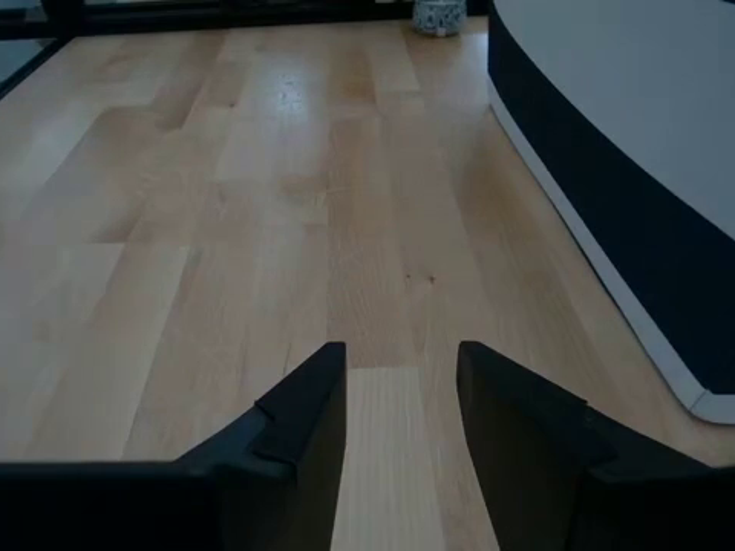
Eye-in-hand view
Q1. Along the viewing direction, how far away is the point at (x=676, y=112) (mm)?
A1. 201 millimetres

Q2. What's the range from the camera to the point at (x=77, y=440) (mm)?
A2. 215 millimetres

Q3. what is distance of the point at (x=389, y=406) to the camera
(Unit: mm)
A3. 228 millimetres

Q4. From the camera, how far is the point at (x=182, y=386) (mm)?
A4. 237 millimetres

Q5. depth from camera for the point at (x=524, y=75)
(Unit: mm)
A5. 349 millimetres

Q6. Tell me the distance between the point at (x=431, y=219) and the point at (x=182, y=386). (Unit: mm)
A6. 186 millimetres

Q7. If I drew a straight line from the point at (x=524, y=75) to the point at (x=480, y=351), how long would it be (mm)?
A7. 305 millimetres

